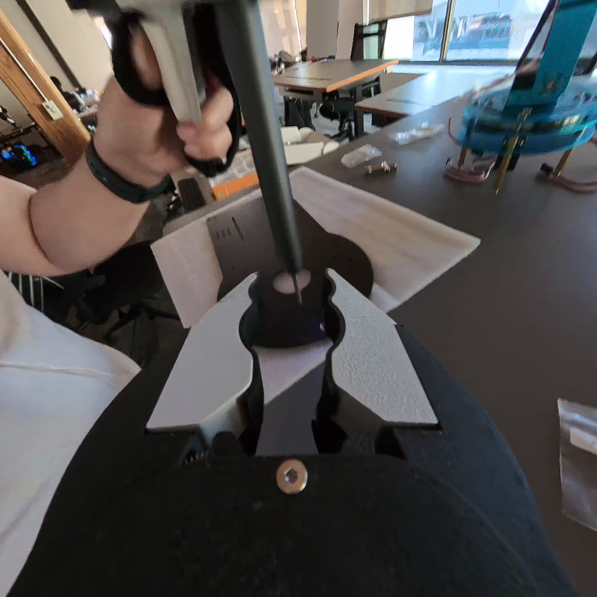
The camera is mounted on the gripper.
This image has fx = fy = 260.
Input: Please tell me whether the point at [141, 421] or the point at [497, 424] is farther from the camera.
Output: The point at [497, 424].
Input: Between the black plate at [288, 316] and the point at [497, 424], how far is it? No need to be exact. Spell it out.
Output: One hundred sixty-one millimetres.
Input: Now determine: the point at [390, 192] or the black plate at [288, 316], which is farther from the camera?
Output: The point at [390, 192].
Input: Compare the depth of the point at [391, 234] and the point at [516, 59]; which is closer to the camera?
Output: The point at [391, 234].
